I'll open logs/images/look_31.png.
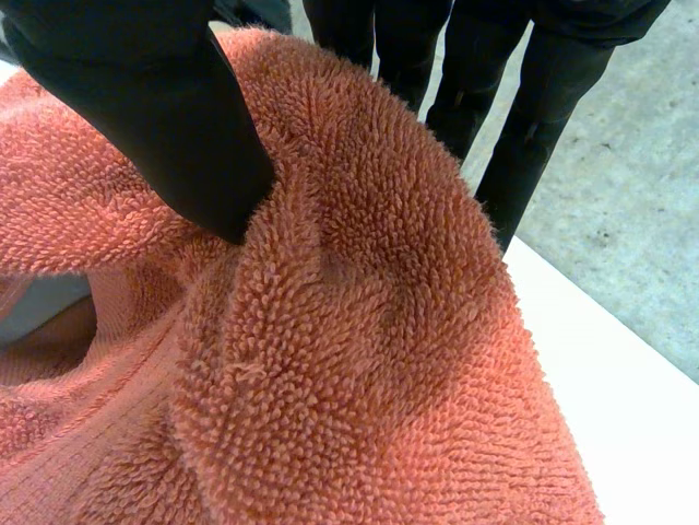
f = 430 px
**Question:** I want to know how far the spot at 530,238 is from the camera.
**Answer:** 64.4 centimeters.

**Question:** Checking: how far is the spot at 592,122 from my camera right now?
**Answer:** 57.1 centimeters.

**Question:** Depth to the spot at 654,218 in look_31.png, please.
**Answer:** 54.5 centimeters.

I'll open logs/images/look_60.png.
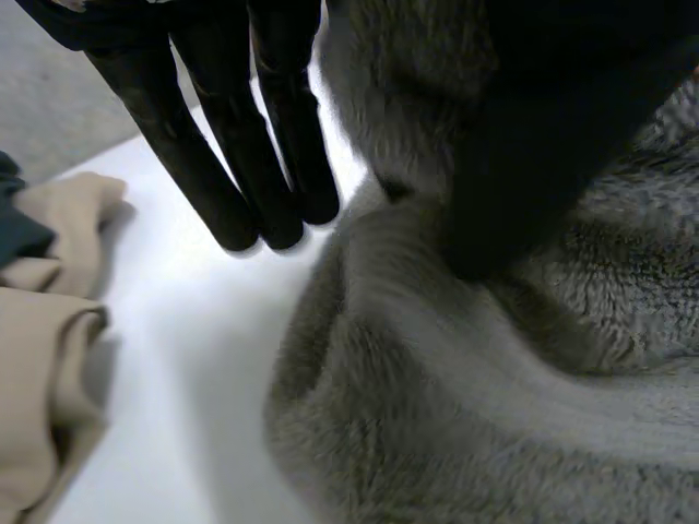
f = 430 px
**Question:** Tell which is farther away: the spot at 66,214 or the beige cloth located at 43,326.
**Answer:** The spot at 66,214.

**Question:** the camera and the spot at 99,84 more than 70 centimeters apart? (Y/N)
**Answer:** N.

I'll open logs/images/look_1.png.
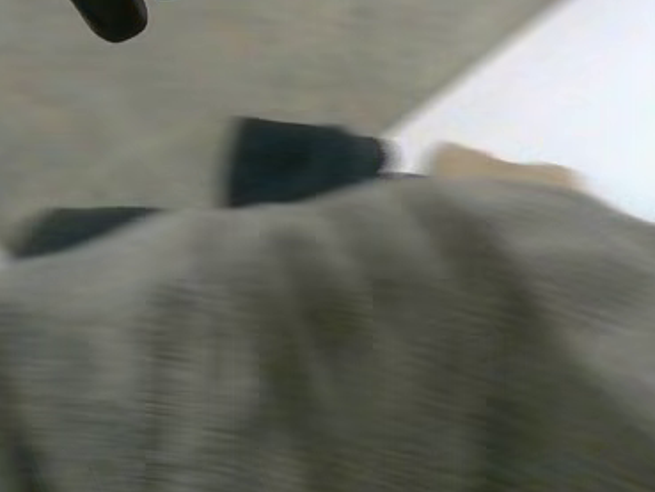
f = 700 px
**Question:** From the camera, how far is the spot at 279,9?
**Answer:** 57.4 centimeters.

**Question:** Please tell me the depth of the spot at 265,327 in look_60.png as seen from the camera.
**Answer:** 18.9 centimeters.

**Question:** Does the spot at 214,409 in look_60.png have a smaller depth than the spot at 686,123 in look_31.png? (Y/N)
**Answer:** Y.

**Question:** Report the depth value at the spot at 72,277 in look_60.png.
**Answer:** 20.8 centimeters.

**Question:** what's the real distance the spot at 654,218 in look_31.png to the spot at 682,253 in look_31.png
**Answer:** 5.3 centimeters.

